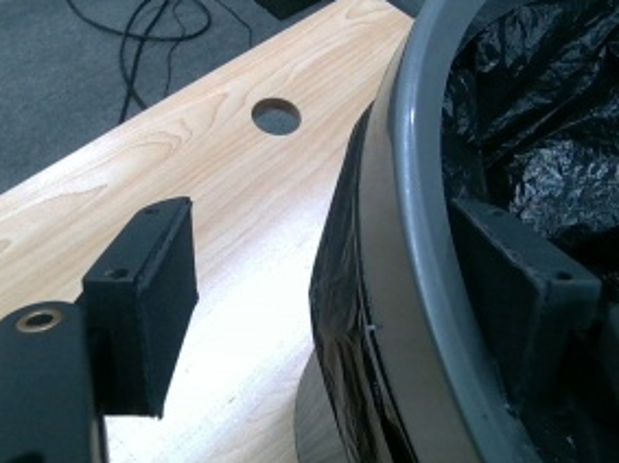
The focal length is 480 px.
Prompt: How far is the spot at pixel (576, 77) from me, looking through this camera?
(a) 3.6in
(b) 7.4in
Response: b

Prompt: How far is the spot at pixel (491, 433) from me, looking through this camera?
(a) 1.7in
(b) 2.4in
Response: b

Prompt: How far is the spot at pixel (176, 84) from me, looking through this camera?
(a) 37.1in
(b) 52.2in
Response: b

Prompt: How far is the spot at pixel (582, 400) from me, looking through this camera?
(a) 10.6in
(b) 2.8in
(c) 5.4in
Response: b

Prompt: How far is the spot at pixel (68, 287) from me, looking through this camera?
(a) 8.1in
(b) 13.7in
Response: b

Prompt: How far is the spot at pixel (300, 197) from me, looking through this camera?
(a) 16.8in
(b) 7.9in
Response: a

